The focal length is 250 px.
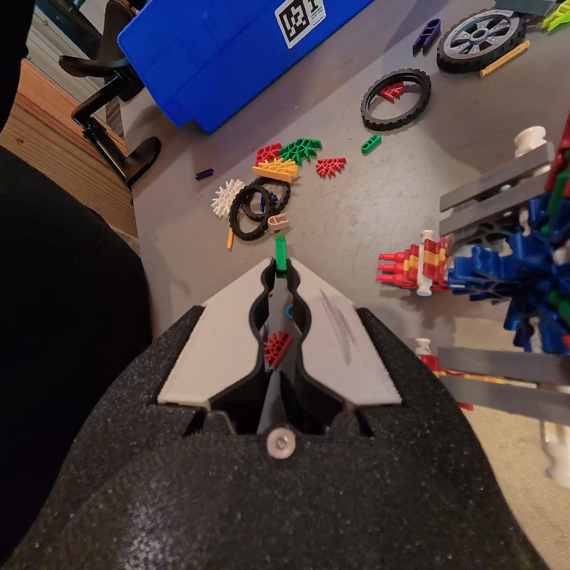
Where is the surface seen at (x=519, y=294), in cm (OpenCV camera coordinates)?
(6.1, 0.3, 6.4)

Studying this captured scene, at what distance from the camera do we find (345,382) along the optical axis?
0.224 ft

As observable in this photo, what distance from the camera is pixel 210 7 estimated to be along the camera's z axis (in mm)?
195

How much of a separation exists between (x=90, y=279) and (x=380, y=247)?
0.701ft

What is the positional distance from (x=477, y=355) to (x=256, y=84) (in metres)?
0.31

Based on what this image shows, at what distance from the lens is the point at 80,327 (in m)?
0.17

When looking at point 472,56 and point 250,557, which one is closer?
point 250,557

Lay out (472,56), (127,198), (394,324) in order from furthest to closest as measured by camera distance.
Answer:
(127,198)
(472,56)
(394,324)

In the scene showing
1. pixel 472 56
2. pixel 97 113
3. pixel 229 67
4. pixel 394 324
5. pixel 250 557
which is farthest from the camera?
pixel 97 113

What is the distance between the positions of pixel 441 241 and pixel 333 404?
0.10m

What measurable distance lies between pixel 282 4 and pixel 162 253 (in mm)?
244

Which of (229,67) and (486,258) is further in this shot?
(229,67)

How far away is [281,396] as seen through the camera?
14.9 cm

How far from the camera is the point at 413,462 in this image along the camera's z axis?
0.05m

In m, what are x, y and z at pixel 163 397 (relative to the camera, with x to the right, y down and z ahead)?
(-0.032, 0.029, 0.063)

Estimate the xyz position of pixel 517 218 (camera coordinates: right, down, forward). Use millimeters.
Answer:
(64, -18, 68)

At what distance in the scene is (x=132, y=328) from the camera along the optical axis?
20.7 centimetres

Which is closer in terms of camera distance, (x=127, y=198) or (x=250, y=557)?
(x=250, y=557)

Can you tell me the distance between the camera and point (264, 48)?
0.23m

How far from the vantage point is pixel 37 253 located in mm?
162

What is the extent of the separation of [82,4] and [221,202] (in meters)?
5.87

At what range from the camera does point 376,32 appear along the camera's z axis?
21.3 centimetres

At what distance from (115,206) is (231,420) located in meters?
0.78
